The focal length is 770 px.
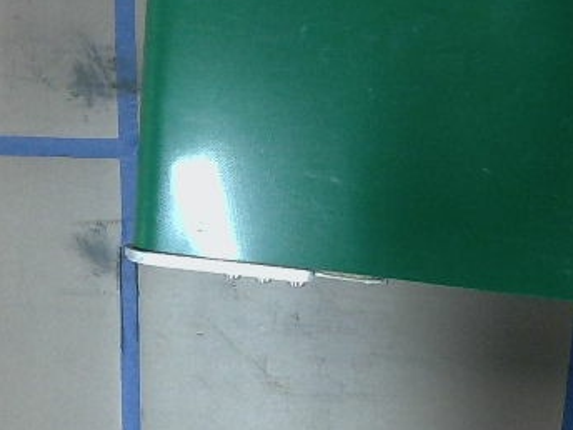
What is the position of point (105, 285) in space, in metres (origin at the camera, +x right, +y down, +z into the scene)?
(-0.096, 0.038, 0.419)

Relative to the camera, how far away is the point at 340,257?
33.1cm

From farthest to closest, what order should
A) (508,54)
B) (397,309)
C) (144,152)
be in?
1. (397,309)
2. (144,152)
3. (508,54)

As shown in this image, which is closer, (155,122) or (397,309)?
(155,122)

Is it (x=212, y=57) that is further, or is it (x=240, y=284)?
(x=240, y=284)

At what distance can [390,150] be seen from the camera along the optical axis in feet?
1.065

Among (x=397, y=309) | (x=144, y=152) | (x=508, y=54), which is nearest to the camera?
(x=508, y=54)

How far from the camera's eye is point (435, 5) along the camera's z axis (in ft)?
1.038

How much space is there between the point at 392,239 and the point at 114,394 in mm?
193

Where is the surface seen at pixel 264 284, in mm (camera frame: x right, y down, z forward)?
(-12, 37, 409)

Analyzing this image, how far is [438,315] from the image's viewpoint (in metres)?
0.401

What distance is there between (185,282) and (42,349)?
0.089 metres

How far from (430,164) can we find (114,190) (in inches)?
6.84

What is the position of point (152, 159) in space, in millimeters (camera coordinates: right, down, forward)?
(-56, -23, 336)

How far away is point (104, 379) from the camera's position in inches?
16.78

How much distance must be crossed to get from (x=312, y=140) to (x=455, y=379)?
163 millimetres

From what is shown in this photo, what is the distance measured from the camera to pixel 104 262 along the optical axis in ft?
1.368

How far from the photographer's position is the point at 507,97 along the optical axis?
31.8 cm

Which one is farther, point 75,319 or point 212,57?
point 75,319

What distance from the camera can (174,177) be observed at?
336 mm

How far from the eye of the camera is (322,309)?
1.337ft

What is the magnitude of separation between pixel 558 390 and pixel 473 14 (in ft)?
0.680

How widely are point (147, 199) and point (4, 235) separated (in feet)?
0.403
